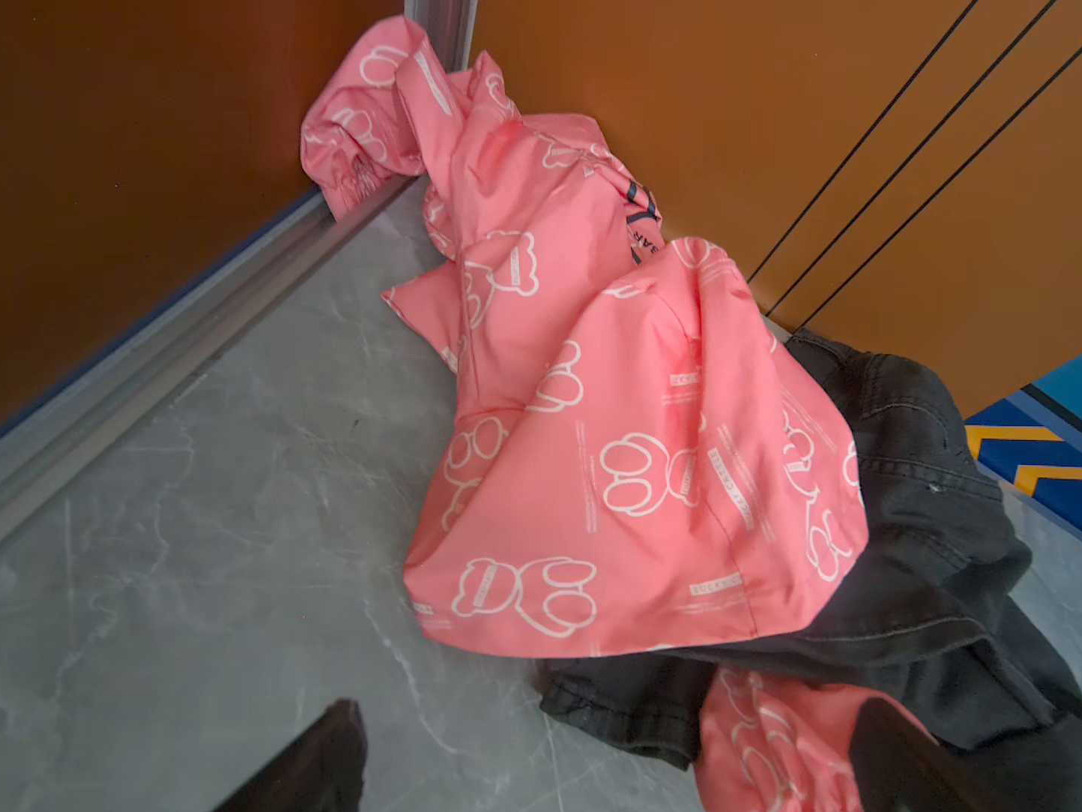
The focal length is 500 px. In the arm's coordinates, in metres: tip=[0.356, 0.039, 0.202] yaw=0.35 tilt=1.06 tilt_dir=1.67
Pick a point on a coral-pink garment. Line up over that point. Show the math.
Coral-pink garment: pixel (643, 510)
Going straight down, the gripper lands at: (453, 757)
Offset right in the image: about 0.066 m
Offset up in the image: about 0.098 m
Image right, in the arm's axes = (cos(yaw), sin(yaw)) = (cos(0.35), sin(0.35)) = (0.939, 0.343)
Image up, in the arm's axes = (-sin(yaw), cos(yaw)) = (-0.343, 0.939)
Move = offset right * image right + offset up * image up = 0.066 * (0.939, 0.343) + 0.098 * (-0.343, 0.939) = (0.028, 0.115) m
Goal = tip + move = (0.356, 0.039) + (0.028, 0.115) = (0.384, 0.154) m
Distance to move = sqrt(0.028^2 + 0.115^2) = 0.118 m
Lined up to begin with (within 0.02 m)? 0.118 >= 0.02, so no
